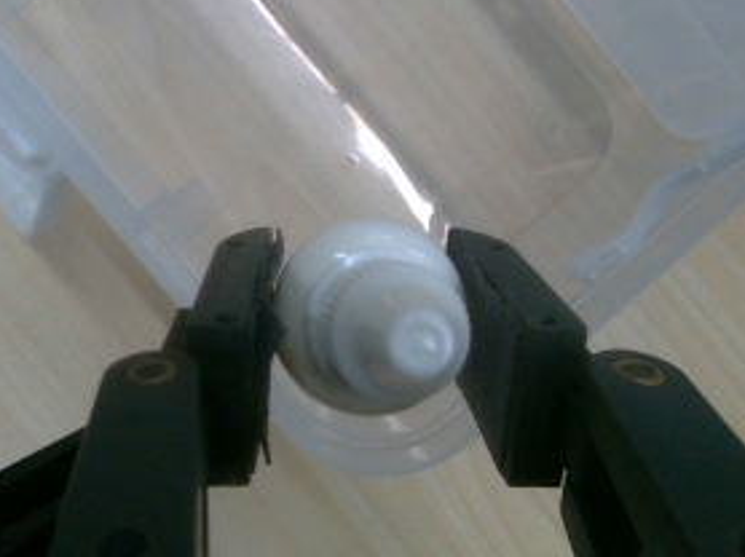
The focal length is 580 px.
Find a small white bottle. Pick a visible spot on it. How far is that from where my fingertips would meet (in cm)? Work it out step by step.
Where the fingertips would meet: pixel (350, 269), depth ≈ 11.2 cm
Small white bottle: pixel (371, 309), depth ≈ 7.7 cm
Forward = object depth - fingertip depth = 7.7 - 11.2 = -3.5 cm
Right of the fingertips ≈ 0.0 cm
Down from the fingertips ≈ 0.3 cm
Total distance = √(forward² + right² + down²) = √((-3.5)² + 0.0² + 0.3²) = 3.5 cm
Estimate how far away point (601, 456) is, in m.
0.06
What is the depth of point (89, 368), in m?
0.25
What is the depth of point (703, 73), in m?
0.26
